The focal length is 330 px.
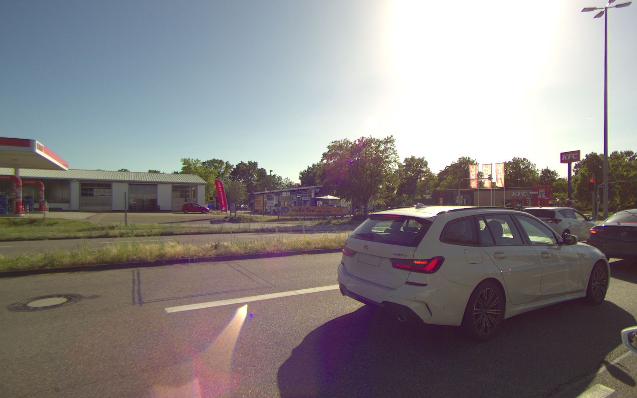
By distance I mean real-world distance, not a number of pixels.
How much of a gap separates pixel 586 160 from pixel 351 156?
52120 mm

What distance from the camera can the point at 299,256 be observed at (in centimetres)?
874

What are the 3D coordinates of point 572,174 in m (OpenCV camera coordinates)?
(47.74, -4.96, 61.93)

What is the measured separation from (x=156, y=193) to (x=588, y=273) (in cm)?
5550

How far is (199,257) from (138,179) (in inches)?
1920

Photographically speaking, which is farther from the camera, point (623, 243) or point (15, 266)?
point (623, 243)

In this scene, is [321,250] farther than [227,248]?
Yes

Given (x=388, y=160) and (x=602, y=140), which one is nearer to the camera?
(x=602, y=140)

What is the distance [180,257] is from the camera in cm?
785

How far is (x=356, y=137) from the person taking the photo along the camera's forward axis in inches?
1288

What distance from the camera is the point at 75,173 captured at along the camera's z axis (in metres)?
47.8

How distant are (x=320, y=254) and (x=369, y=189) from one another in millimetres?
24721

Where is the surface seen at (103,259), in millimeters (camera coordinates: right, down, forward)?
(-4866, 1248, 7292)

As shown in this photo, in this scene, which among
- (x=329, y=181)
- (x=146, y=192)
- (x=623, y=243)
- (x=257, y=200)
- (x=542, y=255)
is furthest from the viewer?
(x=146, y=192)

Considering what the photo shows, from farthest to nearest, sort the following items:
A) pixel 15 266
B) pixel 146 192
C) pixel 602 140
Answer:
pixel 146 192 > pixel 602 140 > pixel 15 266

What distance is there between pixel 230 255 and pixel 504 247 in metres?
6.56

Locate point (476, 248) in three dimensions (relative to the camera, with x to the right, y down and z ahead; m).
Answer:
(1.74, 0.50, 3.66)

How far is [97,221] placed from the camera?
25739mm

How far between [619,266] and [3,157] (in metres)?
45.3

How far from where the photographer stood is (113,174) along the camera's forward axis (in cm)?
5082

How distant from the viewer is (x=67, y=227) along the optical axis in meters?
20.1

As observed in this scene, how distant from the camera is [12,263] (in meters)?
6.49

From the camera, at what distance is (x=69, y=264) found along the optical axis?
6.85 m
